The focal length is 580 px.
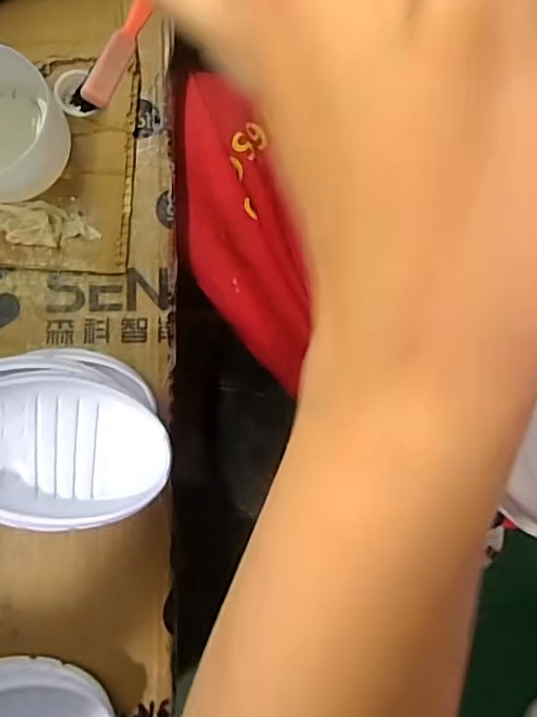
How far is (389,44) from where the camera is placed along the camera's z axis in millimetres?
76

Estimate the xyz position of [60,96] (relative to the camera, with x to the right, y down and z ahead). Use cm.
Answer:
(-16.2, -20.3, 40.1)

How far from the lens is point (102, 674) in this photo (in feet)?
1.47

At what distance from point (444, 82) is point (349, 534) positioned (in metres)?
0.07

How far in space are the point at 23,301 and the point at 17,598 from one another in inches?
8.01

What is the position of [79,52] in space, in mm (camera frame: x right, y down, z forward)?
(-152, -244, 406)

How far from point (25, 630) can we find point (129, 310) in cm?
22.3

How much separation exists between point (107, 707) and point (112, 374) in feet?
0.67

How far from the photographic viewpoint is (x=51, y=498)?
0.37m

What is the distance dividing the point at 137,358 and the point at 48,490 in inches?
4.33

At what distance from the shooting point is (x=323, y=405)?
0.11 m

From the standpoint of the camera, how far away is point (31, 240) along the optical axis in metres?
0.41

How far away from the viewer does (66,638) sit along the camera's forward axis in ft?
1.45

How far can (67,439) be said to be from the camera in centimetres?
38.4

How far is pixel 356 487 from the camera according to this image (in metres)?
0.10

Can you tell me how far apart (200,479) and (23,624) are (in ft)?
0.93

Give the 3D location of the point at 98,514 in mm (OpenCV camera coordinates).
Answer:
(-105, 87, 375)

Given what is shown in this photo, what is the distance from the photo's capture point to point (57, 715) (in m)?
0.43
